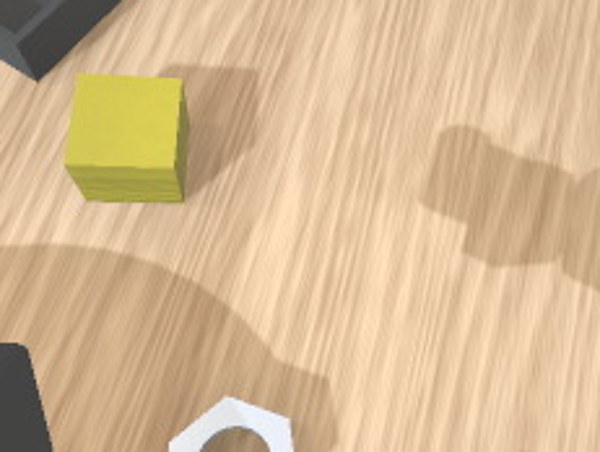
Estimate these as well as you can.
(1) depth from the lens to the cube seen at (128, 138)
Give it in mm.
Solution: 205 mm.
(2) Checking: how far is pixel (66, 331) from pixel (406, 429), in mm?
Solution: 107 mm.
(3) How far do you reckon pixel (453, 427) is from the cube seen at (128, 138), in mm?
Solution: 133 mm.
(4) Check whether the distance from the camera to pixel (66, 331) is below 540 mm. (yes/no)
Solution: Yes.
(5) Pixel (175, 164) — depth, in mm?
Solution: 205 mm.
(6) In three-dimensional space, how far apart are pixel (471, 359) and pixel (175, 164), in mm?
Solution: 113 mm.
